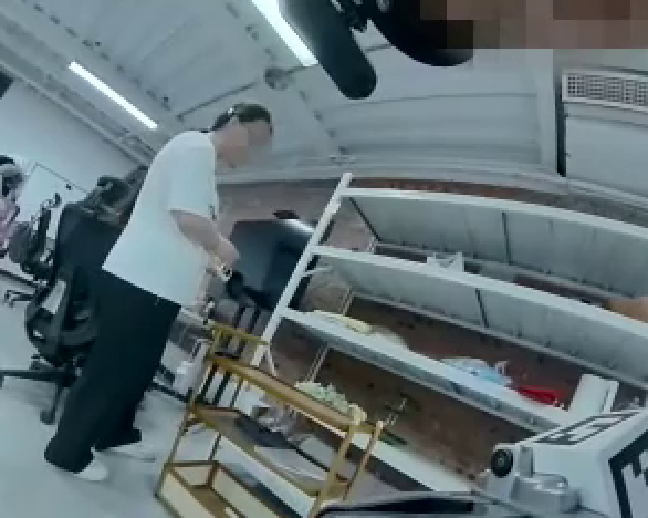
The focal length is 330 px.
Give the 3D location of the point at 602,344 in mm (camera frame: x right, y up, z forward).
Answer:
(1235, -295, 1209)

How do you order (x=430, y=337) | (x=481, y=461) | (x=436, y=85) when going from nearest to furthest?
(x=481, y=461) < (x=430, y=337) < (x=436, y=85)

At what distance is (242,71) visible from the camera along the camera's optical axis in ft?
9.99

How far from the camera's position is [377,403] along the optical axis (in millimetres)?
1944

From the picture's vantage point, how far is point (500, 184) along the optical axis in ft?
7.83

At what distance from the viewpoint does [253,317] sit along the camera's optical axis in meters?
2.56

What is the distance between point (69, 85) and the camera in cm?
380.5

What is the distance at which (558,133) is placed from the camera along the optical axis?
2001 millimetres

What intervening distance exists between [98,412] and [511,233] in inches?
79.91

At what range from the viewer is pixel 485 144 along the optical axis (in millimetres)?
2599

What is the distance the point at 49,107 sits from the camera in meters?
4.06

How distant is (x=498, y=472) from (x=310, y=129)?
11.621 feet

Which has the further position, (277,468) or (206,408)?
(206,408)

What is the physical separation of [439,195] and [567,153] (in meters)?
0.94

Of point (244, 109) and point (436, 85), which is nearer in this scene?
point (244, 109)

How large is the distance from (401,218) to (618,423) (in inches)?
80.44

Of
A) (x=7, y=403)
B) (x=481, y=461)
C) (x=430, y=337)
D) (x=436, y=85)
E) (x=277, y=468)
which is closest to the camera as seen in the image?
(x=277, y=468)

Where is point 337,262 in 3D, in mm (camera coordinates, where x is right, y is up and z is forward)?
(79, -18, 2015)

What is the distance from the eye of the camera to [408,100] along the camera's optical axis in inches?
102.60

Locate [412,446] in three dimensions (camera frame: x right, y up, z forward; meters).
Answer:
(0.534, -1.061, 1.697)

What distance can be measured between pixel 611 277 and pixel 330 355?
1797 millimetres

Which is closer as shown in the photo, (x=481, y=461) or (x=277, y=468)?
(x=277, y=468)

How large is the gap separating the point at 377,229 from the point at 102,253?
1.72m
